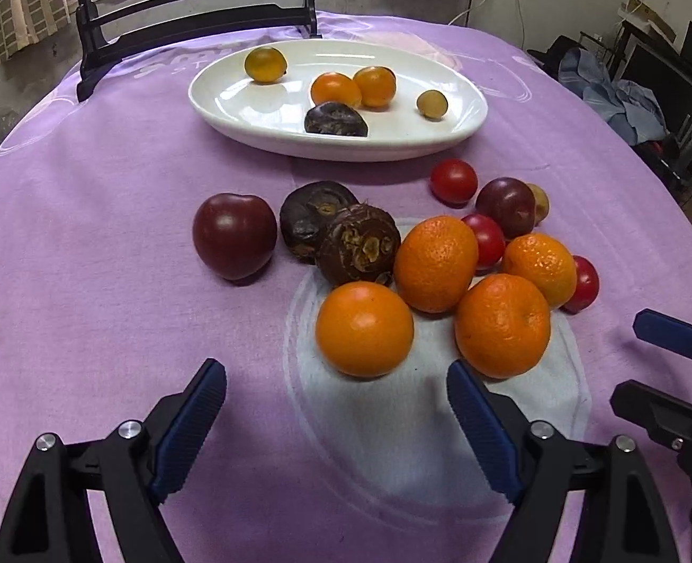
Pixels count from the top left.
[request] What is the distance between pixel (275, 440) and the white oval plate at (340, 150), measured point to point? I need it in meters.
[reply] 0.151
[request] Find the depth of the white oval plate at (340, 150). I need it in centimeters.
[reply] 17.4
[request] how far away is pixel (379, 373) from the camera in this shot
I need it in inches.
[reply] 4.7
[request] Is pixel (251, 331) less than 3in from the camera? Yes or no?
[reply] no
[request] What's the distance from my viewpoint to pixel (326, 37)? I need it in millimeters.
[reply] 389
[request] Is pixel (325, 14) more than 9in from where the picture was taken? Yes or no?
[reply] yes
